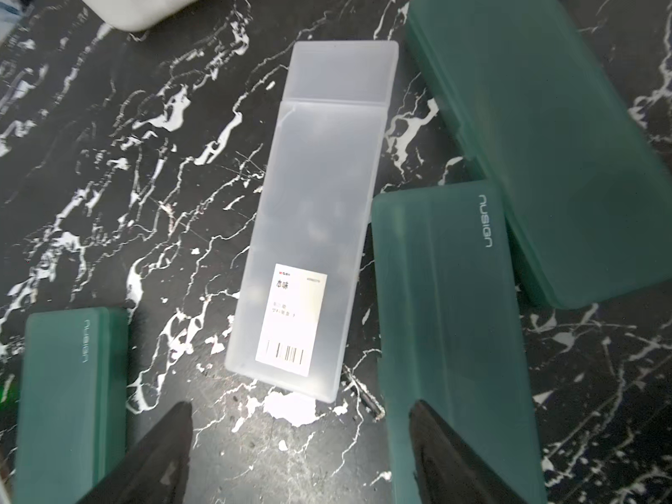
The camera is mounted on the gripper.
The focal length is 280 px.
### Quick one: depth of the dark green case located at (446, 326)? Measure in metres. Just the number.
0.156

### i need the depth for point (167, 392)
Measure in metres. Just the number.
0.190

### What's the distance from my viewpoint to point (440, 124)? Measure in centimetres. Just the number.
20.0

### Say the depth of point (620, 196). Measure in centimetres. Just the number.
15.9

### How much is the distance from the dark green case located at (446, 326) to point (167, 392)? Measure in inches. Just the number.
7.6

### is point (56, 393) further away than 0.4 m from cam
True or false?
false

